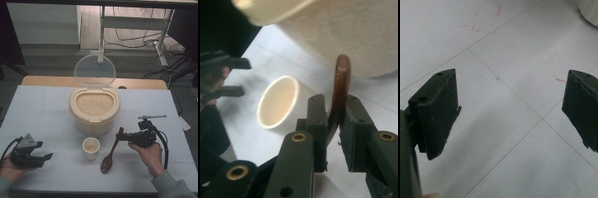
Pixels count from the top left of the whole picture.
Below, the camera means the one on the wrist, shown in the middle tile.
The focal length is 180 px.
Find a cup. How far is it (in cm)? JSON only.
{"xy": [277, 102], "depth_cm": 21.6}
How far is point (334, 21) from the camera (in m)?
0.12
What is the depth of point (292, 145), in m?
0.07
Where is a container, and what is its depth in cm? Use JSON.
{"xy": [371, 33], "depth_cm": 13.2}
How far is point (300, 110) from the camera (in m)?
0.17
